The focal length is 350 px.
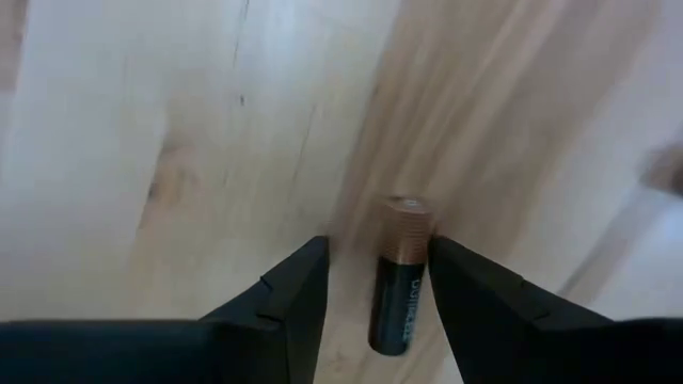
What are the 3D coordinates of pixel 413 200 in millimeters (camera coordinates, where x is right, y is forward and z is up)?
(22, 109, -1)

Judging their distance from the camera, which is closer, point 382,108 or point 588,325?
point 588,325

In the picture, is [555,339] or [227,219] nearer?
[555,339]

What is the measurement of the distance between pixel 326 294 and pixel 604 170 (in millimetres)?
91

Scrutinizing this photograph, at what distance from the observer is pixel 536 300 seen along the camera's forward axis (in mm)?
65

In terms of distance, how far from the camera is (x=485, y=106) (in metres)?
0.099

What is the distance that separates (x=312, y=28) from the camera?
9.4 cm

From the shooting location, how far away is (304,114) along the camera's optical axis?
0.102 meters

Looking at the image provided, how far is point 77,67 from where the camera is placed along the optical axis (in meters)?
0.099

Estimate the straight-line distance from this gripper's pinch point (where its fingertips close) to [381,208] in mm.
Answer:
15

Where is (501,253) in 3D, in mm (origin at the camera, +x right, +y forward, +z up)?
(52, 114, -19)

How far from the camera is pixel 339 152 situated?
105 mm

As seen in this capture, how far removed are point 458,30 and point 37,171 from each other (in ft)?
0.446

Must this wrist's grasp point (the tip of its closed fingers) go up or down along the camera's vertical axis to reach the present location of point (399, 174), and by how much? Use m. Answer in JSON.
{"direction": "up", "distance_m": 0.026}

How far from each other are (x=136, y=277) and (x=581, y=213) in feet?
0.496

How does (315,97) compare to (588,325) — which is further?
(315,97)

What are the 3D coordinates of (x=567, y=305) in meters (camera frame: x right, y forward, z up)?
(0.041, 0.063, -0.020)

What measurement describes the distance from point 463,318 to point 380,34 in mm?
76

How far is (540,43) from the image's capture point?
0.093 m

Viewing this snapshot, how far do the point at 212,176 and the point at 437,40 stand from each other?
7.7 cm

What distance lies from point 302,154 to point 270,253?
36 millimetres

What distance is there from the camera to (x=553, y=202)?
107mm

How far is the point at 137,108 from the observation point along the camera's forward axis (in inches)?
4.04

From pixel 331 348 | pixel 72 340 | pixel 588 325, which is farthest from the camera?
pixel 331 348

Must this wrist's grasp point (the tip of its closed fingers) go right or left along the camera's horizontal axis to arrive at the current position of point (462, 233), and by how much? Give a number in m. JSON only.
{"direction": "right", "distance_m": 0.028}

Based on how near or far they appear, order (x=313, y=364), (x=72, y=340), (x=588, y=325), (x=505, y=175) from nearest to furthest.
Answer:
(x=72, y=340), (x=588, y=325), (x=313, y=364), (x=505, y=175)

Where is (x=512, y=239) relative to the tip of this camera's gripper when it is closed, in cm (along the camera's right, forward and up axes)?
(4.5, 0.2, 0.5)
